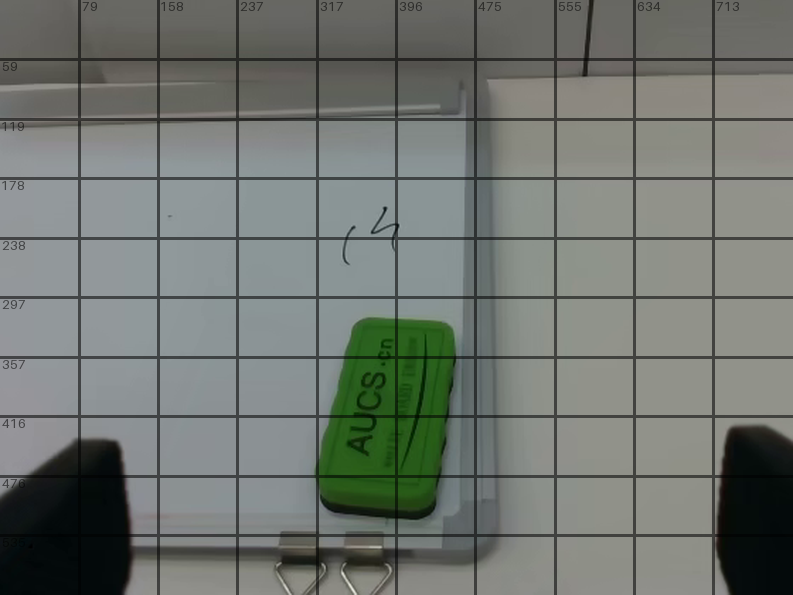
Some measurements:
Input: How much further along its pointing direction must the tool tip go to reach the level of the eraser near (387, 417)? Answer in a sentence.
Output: The along-axis distance from the fingertips to the eraser near (387, 417) works out to 25.7 centimeters.
